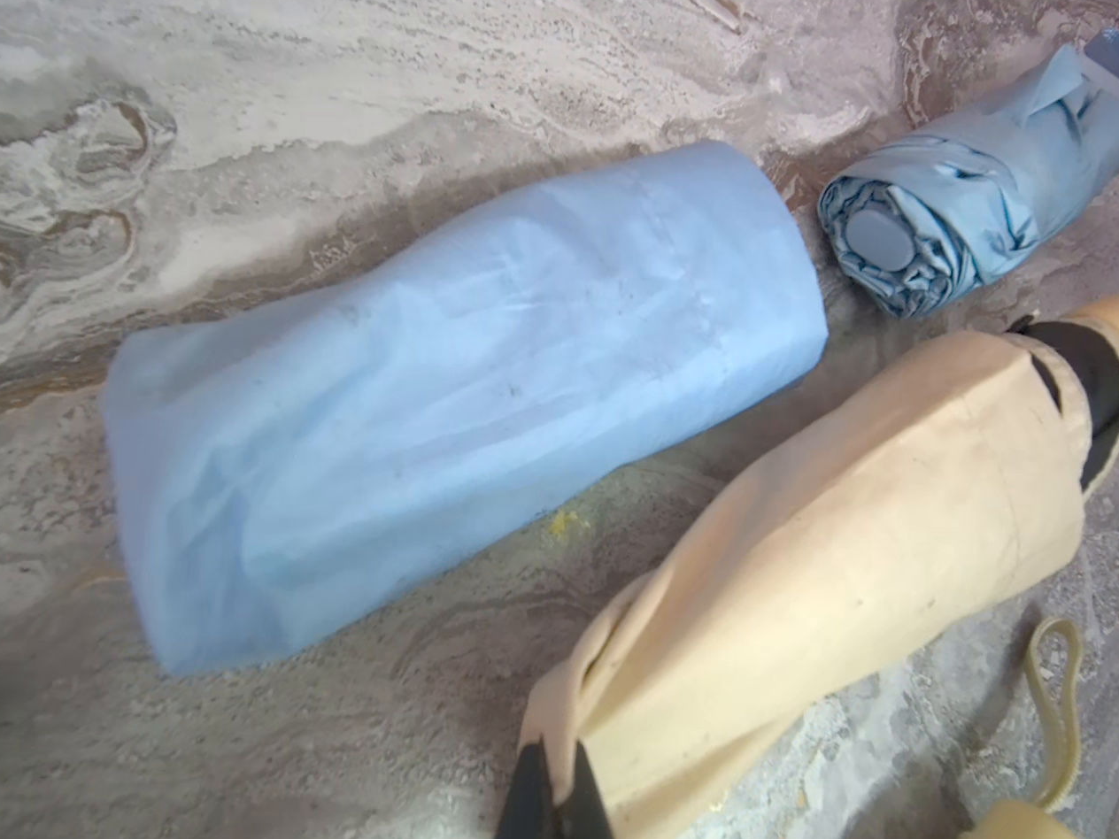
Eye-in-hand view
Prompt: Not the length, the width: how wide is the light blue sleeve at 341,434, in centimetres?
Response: 5.7

